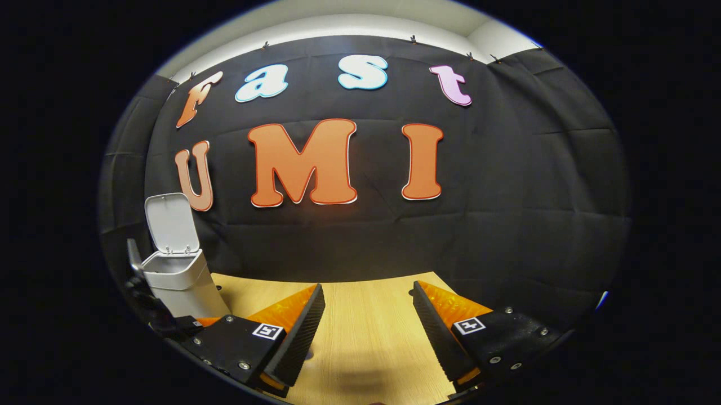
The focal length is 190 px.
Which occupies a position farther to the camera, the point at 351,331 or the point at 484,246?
the point at 484,246

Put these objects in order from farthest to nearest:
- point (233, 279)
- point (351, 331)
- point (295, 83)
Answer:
point (233, 279) > point (295, 83) > point (351, 331)

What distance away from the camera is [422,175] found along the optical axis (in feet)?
1.813

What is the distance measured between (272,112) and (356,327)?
77.8 centimetres

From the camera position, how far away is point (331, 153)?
500mm

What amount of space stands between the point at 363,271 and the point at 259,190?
1.565 ft

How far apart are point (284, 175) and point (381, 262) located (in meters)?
0.468

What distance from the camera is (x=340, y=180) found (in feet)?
1.700

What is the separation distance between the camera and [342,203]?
1.763 feet

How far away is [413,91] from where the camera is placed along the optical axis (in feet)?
1.647

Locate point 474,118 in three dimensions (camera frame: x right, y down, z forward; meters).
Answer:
(0.459, -0.409, 0.545)

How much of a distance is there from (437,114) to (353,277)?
751mm

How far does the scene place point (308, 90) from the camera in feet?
1.520

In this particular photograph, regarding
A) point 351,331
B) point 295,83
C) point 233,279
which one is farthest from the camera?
point 233,279

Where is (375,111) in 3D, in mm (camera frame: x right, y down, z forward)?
(45, -349, 499)

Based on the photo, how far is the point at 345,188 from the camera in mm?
525

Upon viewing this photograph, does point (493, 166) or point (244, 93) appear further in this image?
point (493, 166)

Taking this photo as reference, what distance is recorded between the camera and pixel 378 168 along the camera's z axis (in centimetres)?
53.1

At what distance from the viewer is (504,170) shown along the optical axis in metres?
0.571

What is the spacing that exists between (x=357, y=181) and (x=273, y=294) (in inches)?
21.01

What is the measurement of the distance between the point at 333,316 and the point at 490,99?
1152 millimetres

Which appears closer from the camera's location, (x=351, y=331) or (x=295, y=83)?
(x=351, y=331)

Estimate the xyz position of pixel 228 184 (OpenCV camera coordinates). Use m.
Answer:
(-0.447, -0.087, 0.486)
